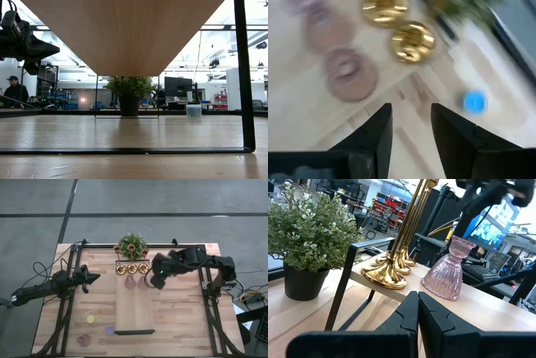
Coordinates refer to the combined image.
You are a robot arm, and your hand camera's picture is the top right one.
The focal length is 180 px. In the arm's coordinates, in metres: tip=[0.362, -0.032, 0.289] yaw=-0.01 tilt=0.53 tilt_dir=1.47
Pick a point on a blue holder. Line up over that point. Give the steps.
Blue holder: at (474, 102)
Spot straight below the gripper: (400, 113)
Error right in the image ≈ 0.167 m
Error up in the image ≈ 0.024 m
Image right, in the arm's axes = (cos(yaw), sin(yaw)) = (cos(-0.01), sin(-0.01)) = (1.000, -0.010)
Image up, in the arm's axes = (-sin(yaw), cos(yaw)) = (0.010, 1.000)
Move = error right * image right + error up * image up = 0.167 * (1.000, -0.010) + 0.024 * (0.010, 1.000) = (0.167, 0.022) m
Goal = tip + move = (0.362, -0.032) + (0.167, 0.022) = (0.529, -0.010) m
Distance to move = sqrt(0.167^2 + 0.022^2) = 0.168 m
Already lined up (within 0.02 m)? 0.168 >= 0.02, so no
